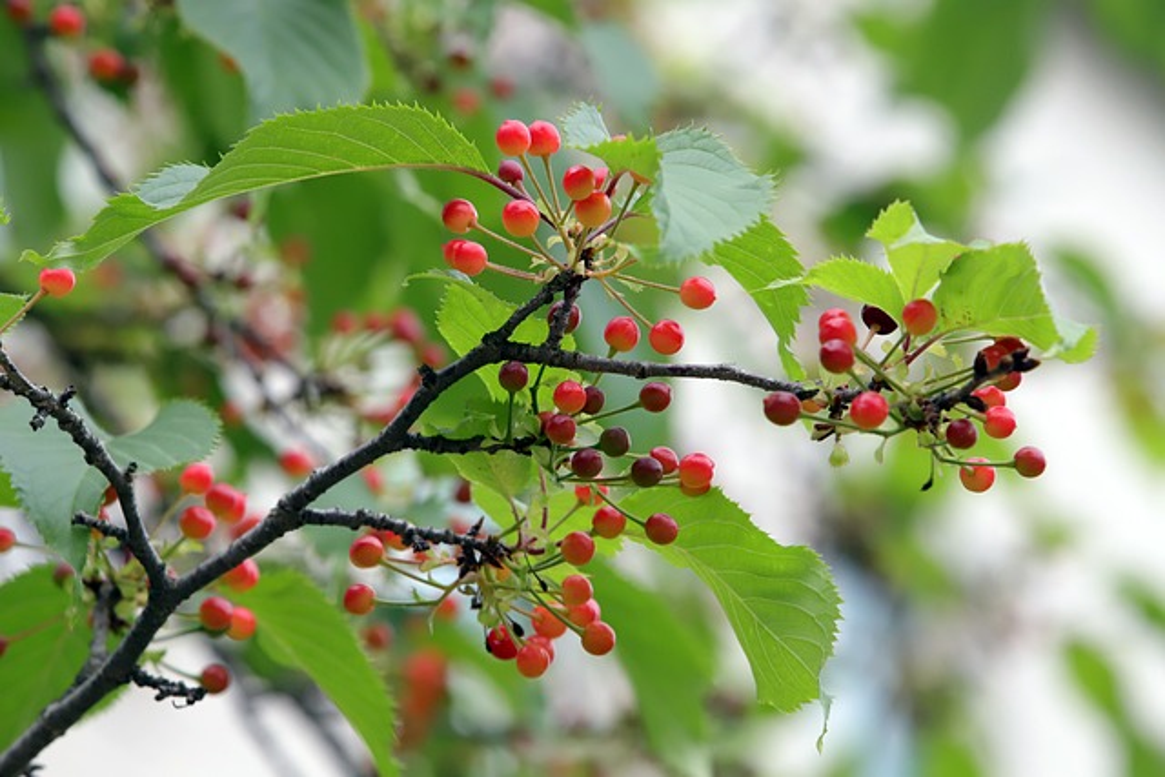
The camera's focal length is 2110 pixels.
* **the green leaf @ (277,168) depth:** 52.0 centimeters.
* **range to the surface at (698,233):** 47.5 centimeters.
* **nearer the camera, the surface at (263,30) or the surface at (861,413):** The surface at (861,413).
